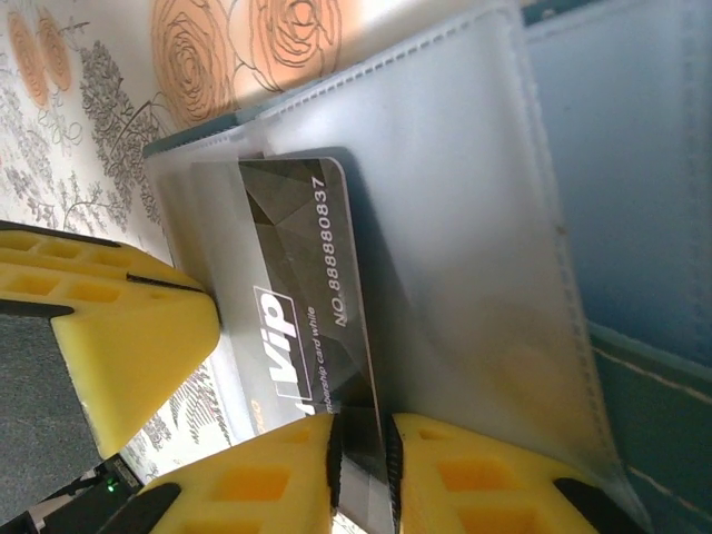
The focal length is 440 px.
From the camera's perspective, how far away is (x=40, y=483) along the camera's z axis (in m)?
0.093

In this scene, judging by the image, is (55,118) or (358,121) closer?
(358,121)

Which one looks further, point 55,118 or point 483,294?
point 55,118

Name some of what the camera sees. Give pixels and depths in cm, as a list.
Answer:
- dark card (296, 278): 8.5 cm

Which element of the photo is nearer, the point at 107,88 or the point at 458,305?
the point at 458,305

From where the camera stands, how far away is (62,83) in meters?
0.177

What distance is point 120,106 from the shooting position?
0.145 m

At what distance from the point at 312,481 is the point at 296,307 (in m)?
0.034

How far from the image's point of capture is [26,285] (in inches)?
3.80

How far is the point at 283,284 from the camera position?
89 millimetres

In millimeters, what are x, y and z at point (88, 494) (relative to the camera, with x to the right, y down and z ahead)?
(-234, 197, 371)

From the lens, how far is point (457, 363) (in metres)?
0.076

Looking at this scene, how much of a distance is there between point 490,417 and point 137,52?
13.4 cm

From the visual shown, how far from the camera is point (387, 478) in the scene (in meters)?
0.089

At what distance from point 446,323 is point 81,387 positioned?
0.076 meters

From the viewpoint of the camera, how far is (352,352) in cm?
8.1

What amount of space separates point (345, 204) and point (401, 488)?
51 mm

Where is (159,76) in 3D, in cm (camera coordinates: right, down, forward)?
(-5.6, -5.4, 12.1)
